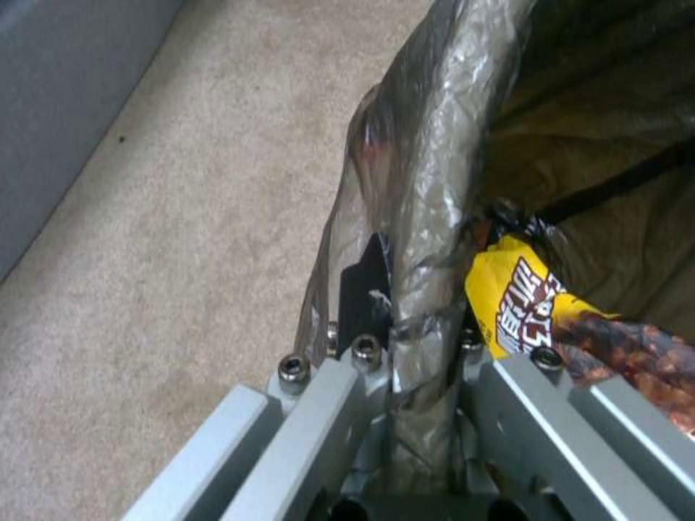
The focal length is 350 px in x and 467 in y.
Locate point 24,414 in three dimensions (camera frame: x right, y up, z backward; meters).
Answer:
(-0.367, -0.129, -0.400)

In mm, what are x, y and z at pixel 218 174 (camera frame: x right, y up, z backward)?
(-201, 108, -557)

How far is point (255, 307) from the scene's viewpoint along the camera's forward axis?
0.449 metres

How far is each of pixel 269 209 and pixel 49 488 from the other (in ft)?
1.132

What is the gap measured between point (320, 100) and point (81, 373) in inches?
18.39

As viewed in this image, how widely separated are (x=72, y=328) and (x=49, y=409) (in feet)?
0.254

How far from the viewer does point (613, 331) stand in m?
0.155

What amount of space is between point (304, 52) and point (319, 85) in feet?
0.309

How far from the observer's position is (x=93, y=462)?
0.376m

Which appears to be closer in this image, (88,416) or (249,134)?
(88,416)

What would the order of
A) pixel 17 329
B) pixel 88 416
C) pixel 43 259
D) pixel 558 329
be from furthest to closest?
pixel 43 259 > pixel 17 329 > pixel 88 416 > pixel 558 329

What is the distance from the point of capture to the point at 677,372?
14.7 cm

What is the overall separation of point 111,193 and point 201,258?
19.2cm

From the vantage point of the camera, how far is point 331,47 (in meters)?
0.703

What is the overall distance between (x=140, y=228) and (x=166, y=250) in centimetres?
5.7

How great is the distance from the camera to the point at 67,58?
0.503 m

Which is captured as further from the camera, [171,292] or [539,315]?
[171,292]

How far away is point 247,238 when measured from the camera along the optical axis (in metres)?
0.497

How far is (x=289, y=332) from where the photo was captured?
432mm

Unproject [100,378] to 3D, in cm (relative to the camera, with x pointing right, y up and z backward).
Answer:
(-29.2, -10.1, -41.5)

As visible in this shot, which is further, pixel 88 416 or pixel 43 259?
pixel 43 259

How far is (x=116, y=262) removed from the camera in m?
0.487

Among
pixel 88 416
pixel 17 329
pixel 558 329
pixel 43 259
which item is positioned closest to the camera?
pixel 558 329
